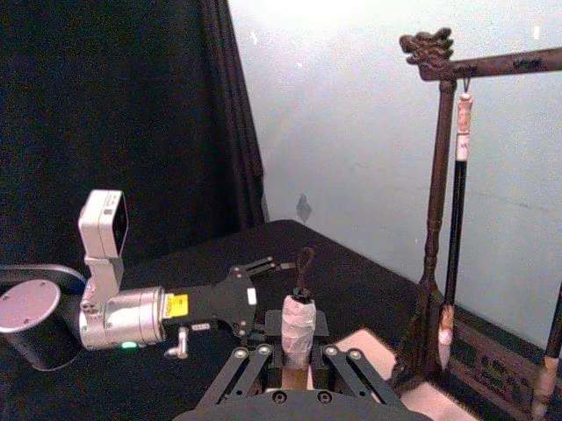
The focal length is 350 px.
What's the distance to the surface at <25, 139> from the camera position? 27.8 inches
Depth reading at the surface at <181, 371>? 17.9 inches
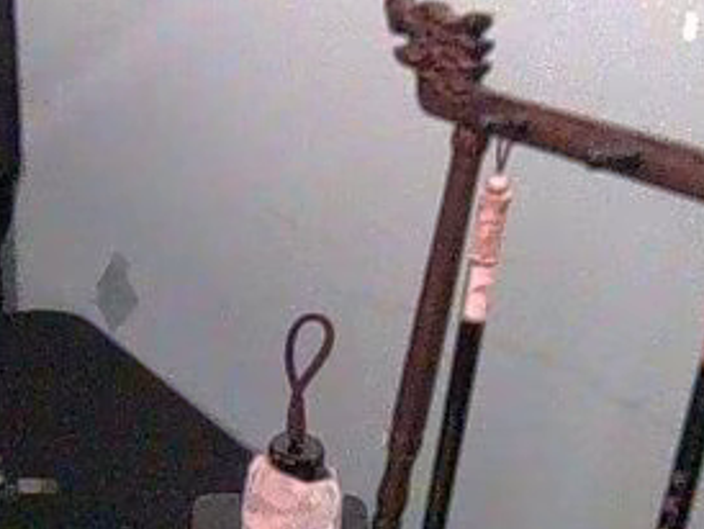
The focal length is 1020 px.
What's the distance to the surface at <42, 514> from the camera position? 25.6 inches
Depth reading at the surface at <376, 319>? 25.2 inches
